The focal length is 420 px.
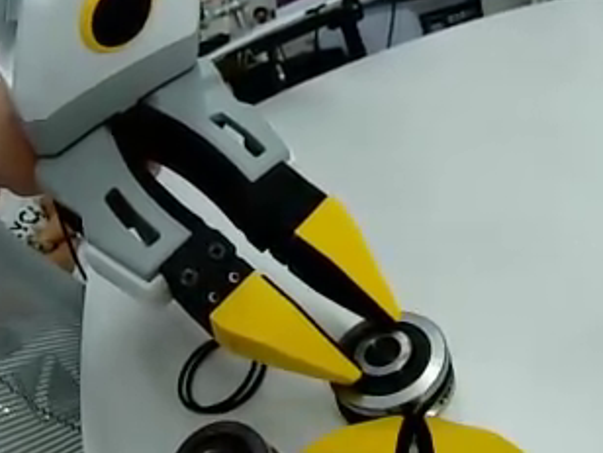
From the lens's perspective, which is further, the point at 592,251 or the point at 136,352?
the point at 136,352

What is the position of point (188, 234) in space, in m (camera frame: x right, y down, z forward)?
(-0.037, 0.003, 0.131)

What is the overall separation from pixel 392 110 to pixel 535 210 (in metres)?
0.233

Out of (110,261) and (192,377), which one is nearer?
(110,261)

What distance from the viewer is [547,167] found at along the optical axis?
217 millimetres

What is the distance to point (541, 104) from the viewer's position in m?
0.293

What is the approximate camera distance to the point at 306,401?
153 millimetres

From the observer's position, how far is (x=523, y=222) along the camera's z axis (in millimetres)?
187

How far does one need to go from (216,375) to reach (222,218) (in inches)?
6.16

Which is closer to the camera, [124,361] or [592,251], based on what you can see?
[592,251]

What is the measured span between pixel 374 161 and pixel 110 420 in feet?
0.818

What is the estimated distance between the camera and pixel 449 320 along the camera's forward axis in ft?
0.517

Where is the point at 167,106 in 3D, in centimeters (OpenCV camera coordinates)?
(-5.0, -4.2, 14.1)

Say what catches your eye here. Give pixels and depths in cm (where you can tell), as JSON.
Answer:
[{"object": "metal wheel", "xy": [394, 361], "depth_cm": 12.7}, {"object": "rubber ring", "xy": [255, 385]}]

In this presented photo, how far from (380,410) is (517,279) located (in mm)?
87

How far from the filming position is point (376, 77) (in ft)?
1.749

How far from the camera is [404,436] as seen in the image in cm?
9.5

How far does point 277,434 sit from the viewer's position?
14.5 centimetres
